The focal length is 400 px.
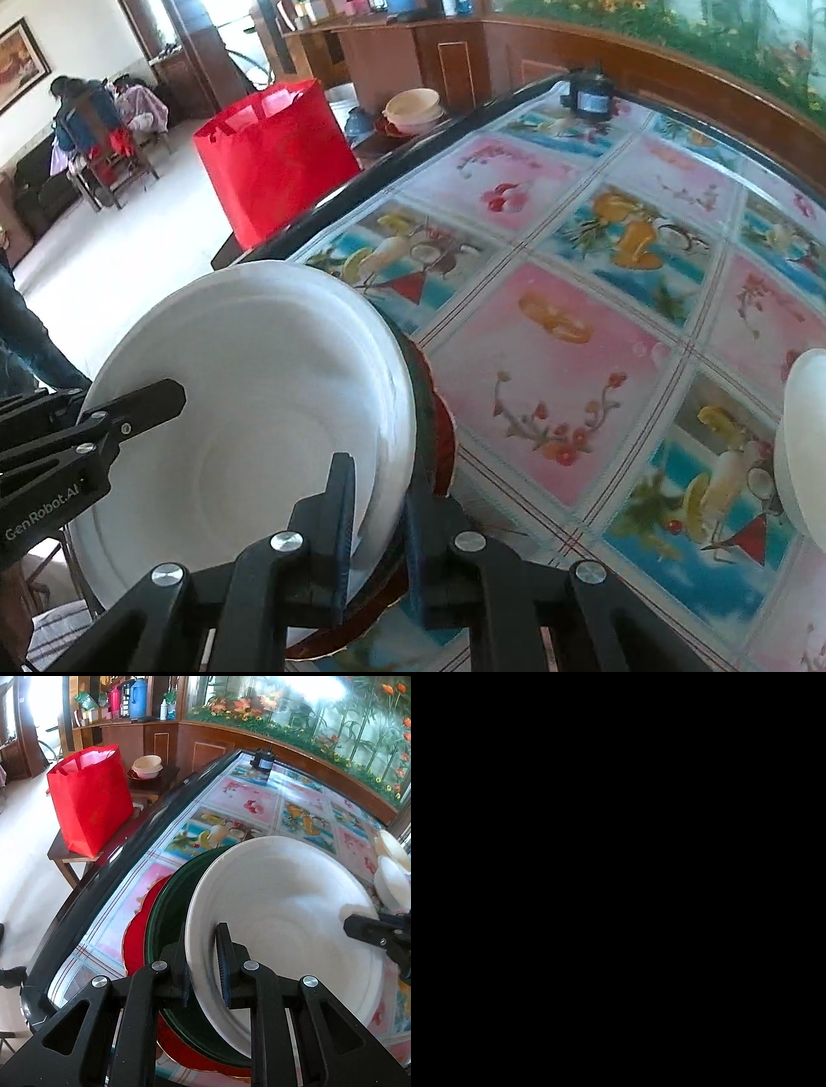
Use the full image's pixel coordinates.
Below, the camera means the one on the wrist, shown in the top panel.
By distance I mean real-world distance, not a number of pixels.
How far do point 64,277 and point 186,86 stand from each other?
7.304 feet

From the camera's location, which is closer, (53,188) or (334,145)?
(334,145)

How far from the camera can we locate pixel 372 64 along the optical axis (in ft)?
4.26

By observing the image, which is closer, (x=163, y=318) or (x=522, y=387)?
(x=163, y=318)

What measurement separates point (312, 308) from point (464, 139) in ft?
1.11

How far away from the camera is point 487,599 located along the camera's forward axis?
59 mm

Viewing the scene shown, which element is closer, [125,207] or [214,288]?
[214,288]

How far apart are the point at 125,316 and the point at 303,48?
1555 mm

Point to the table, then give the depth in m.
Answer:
(604, 325), 0.239 m

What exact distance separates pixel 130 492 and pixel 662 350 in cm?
30.6

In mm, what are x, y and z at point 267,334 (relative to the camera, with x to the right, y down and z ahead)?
(-63, -1, 165)

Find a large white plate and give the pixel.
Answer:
(250, 441)

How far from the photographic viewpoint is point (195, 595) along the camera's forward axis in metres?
0.06

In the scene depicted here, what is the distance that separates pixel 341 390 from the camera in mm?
158

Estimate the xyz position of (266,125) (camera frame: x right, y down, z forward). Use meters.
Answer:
(-0.207, -0.314, 0.501)

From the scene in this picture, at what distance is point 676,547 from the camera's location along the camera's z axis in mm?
153

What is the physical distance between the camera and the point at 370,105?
1487 millimetres

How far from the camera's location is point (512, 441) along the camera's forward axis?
205mm

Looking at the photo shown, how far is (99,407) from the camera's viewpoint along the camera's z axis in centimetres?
12.7
